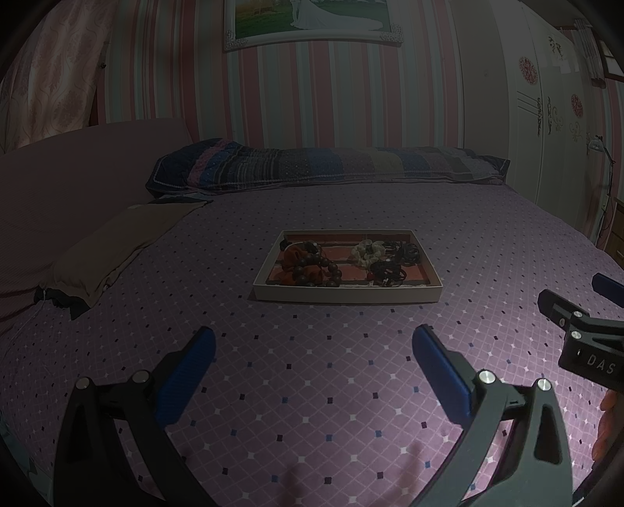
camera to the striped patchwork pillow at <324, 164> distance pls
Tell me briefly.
Around 1167 millimeters.
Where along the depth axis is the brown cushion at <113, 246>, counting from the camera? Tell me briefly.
589 millimeters.
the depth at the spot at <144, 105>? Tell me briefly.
1100 millimeters from the camera.
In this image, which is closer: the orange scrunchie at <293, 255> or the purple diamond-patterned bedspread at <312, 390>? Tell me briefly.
The purple diamond-patterned bedspread is closest.
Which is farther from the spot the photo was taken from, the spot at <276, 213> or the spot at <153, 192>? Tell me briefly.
The spot at <153, 192> is farther.
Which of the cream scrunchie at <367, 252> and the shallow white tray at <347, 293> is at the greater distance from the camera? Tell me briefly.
That would be the cream scrunchie.
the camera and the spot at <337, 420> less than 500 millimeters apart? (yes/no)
yes
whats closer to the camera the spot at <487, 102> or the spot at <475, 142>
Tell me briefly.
It's the spot at <487, 102>.
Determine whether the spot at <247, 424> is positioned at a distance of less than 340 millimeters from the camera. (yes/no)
yes
